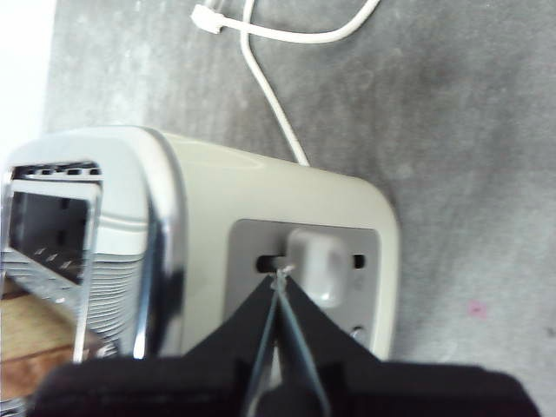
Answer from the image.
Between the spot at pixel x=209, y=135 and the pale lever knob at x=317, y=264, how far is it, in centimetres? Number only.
29.3
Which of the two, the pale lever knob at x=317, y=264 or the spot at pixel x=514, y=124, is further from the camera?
spot at pixel x=514, y=124
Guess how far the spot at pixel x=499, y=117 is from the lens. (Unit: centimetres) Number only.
22.5
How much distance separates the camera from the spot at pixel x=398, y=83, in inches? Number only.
10.7
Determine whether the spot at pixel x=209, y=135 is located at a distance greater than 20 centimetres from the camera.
Yep.
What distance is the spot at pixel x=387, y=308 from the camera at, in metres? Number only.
0.230
